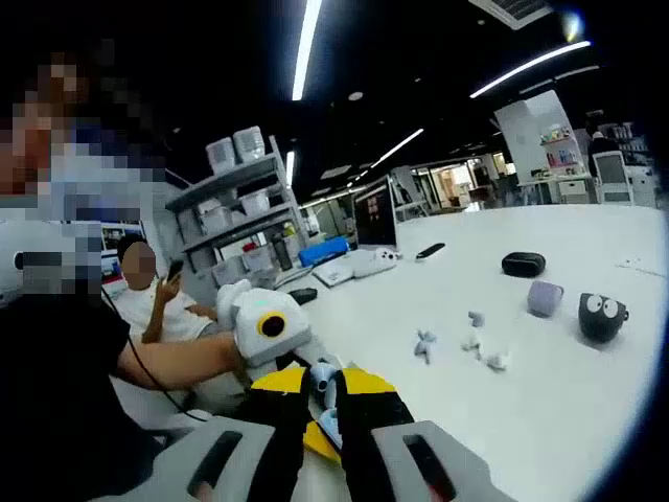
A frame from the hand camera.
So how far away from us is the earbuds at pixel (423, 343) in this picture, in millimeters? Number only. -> 230
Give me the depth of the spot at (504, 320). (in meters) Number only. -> 0.201
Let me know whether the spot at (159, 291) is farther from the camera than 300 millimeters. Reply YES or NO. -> YES
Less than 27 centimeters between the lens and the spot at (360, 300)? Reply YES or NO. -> NO
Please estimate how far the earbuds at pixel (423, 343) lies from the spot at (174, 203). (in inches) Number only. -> 102.9
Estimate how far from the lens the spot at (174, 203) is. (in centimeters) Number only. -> 195.6
